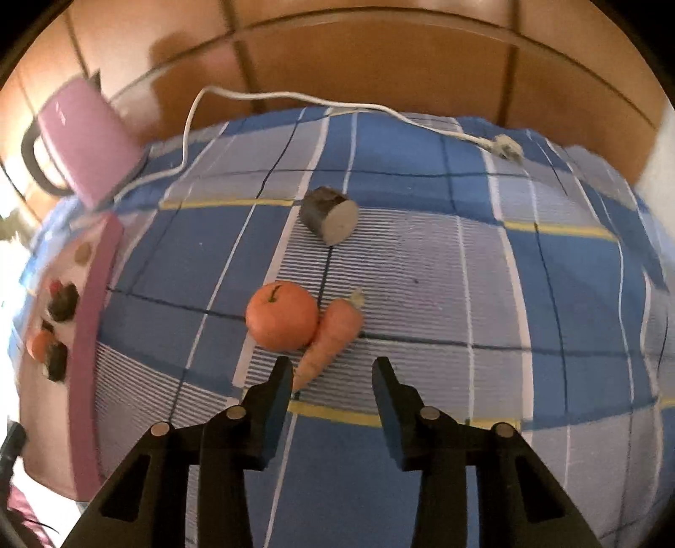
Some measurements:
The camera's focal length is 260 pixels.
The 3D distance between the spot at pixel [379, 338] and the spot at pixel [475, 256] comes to 0.095 m.
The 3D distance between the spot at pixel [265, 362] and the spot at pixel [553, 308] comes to 0.201 m.
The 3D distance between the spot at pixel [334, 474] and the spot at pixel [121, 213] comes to 0.383 m.
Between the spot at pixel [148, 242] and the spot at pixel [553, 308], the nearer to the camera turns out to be the spot at pixel [553, 308].
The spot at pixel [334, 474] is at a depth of 0.109 m.
